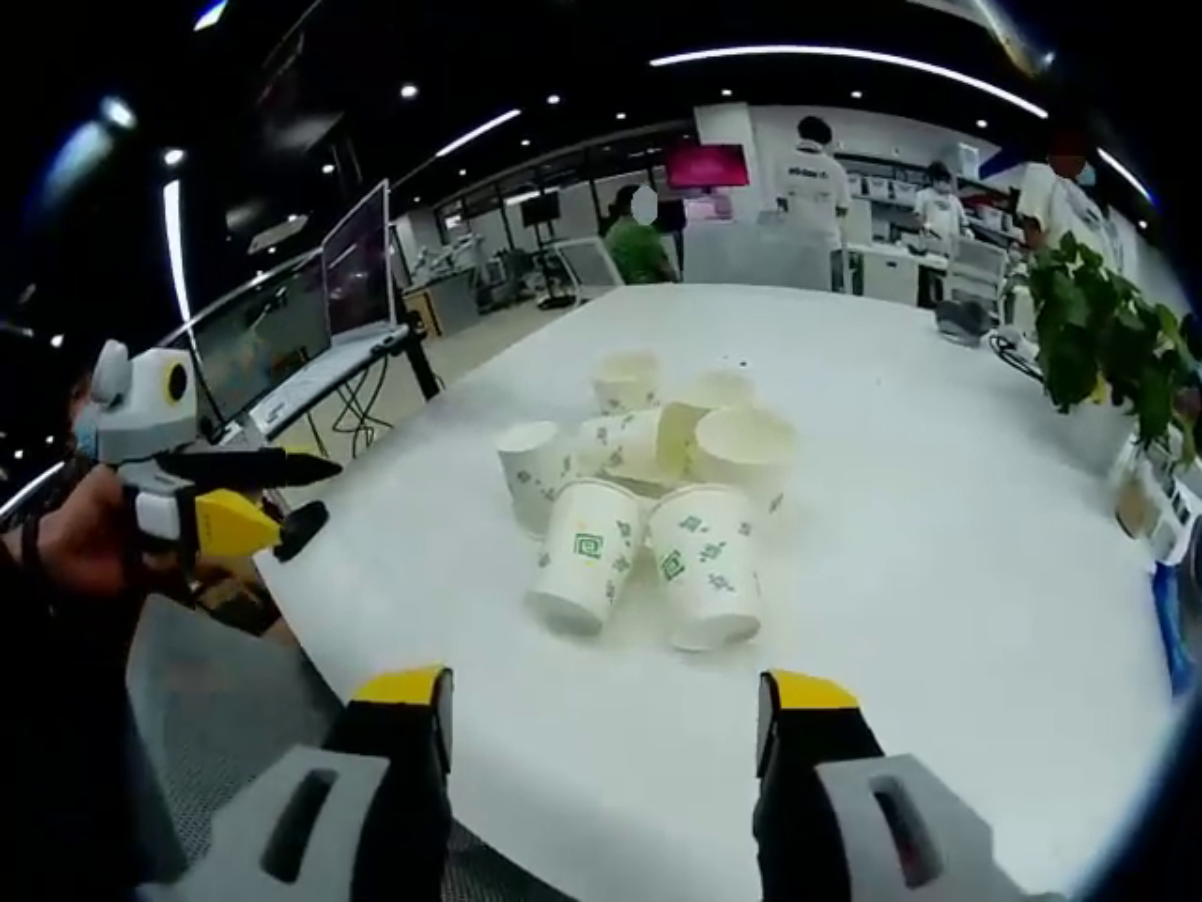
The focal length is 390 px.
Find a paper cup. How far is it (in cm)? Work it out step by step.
Location: (594, 534)
Opposite edges: (545, 542), (629, 568)
Size in pixels = √((629 - 545)² + (568 - 542)²) = 88 px
Physical size ≈ 5.6 cm
Distance = focal length · physical size / size in pixels = 390 · 5.6 / 88 = 24.8 cm
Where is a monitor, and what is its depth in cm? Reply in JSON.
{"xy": [695, 164], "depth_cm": 204.8}
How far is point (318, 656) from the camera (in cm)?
25.5
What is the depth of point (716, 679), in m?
0.206
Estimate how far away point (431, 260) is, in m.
4.148
